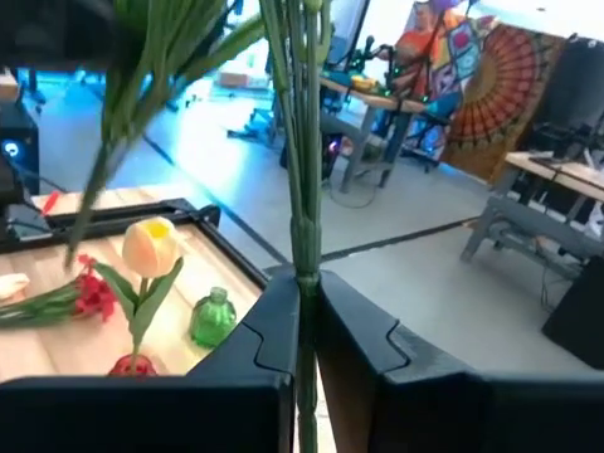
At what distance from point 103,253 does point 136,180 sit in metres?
2.380

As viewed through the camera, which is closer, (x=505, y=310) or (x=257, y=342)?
(x=257, y=342)

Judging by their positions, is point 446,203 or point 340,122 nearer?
point 340,122

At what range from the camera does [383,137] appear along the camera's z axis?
3.960 metres

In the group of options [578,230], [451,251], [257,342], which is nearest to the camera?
[257,342]

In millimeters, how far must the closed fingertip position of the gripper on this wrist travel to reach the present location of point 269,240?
2545

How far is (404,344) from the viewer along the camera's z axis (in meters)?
0.068

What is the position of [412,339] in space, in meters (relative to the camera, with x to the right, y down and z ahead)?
(0.018, 0.019, 0.070)

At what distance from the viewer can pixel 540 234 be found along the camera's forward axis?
2.889m

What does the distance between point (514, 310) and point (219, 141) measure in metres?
2.956

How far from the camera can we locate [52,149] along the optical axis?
2.813 meters

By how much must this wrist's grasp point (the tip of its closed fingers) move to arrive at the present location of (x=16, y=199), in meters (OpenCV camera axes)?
(-0.448, -0.059, 0.494)

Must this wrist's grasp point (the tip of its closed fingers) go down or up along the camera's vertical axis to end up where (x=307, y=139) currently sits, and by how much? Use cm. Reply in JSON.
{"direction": "up", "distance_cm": 3.7}

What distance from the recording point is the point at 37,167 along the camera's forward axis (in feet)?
6.653

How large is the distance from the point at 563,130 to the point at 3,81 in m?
3.307

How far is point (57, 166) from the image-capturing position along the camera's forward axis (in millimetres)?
2599

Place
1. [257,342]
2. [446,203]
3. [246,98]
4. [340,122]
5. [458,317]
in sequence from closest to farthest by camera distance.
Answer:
[257,342] → [458,317] → [340,122] → [446,203] → [246,98]

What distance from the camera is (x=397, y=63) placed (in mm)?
3868

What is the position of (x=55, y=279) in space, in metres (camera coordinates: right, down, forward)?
(-0.388, 0.084, 0.616)

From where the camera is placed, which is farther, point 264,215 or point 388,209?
point 388,209

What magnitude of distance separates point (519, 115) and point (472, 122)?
0.473 meters

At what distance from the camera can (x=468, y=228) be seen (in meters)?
3.798

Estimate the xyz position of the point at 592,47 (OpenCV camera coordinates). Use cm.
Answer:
(266.6, -165.3, 387.4)

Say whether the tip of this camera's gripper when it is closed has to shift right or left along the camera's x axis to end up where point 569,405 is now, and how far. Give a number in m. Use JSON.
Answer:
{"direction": "right", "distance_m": 0.019}

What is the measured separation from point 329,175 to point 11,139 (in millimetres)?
2522

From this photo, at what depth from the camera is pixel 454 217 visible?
3916mm

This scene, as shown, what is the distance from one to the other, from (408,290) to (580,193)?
4.397ft
